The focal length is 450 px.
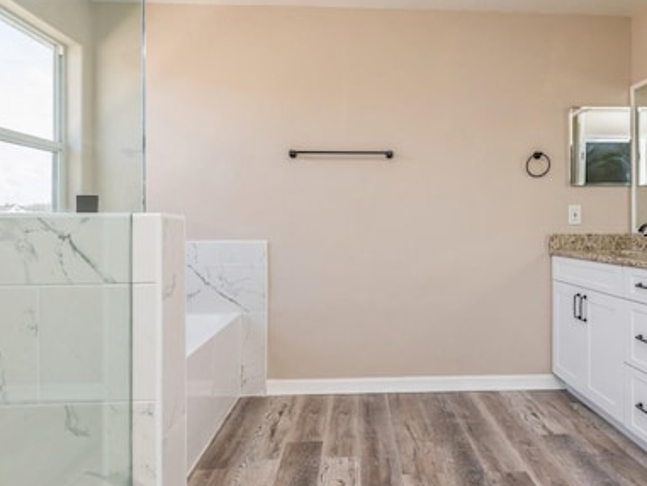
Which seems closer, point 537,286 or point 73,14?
point 73,14

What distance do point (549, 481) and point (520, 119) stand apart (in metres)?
1.94

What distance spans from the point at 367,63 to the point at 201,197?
1.28 meters

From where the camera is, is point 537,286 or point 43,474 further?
point 537,286

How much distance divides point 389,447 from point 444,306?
94cm

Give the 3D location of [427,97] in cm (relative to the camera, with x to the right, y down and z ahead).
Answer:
(64, -89, 262)

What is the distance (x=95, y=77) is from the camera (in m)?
1.37

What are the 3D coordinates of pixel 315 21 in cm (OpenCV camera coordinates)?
(-4, -134, 264)

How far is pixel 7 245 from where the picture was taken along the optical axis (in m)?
1.11

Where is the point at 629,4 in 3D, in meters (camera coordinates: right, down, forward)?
(1.82, -1.42, 2.38)

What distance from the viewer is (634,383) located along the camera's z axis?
1.85 m

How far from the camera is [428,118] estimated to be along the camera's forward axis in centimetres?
262

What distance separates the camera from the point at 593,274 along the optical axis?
2.17 m

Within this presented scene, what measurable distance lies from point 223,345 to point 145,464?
120 cm

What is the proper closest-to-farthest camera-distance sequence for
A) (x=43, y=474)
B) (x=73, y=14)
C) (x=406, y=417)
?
1. (x=43, y=474)
2. (x=73, y=14)
3. (x=406, y=417)

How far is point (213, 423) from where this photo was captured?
225 centimetres

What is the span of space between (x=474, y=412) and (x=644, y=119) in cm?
199

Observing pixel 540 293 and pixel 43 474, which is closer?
pixel 43 474

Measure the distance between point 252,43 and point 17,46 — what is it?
67.0 inches

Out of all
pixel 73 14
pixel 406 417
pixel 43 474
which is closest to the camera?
pixel 43 474

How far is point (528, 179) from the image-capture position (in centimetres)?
260

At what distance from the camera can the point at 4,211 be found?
3.60ft

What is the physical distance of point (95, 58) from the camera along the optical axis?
4.50 ft
